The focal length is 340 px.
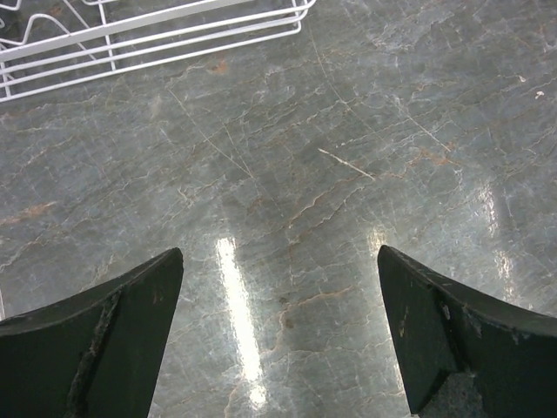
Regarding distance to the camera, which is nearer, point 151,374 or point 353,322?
point 151,374

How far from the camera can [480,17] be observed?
372 mm

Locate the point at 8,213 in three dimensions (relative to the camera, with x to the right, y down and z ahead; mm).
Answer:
(-283, 4, 346)

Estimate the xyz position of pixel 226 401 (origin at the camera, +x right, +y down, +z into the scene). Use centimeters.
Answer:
(-5.9, 19.7, 34.9)

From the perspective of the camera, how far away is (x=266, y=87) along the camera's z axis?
1.182ft

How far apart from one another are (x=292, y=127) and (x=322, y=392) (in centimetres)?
27.8

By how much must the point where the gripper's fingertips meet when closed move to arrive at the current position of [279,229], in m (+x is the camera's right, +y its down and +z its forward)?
(-0.002, 0.001, 0.207)

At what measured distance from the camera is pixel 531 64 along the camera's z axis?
0.373 meters

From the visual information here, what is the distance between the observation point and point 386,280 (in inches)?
5.38

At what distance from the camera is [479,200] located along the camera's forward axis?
365 millimetres

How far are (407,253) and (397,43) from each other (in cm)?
22.7

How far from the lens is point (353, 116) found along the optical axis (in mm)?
363

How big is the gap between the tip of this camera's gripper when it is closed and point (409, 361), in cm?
6.5

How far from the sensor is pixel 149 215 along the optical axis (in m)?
0.351

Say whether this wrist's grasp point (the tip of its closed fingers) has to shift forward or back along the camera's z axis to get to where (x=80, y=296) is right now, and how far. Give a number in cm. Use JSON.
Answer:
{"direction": "back", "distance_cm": 5.9}

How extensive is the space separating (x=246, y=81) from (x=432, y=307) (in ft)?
1.054

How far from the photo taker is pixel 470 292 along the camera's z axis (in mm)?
94

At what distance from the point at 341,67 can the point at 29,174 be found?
1.133 feet

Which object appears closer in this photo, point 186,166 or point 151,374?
point 151,374

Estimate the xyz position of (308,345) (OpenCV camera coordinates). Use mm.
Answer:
(26, 140, 354)

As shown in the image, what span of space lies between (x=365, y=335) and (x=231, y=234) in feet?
0.574

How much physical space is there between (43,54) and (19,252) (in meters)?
0.203

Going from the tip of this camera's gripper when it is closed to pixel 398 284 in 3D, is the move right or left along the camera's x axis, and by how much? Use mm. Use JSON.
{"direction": "right", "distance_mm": 43}

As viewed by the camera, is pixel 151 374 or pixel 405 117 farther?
pixel 405 117

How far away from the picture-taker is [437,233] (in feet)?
1.188
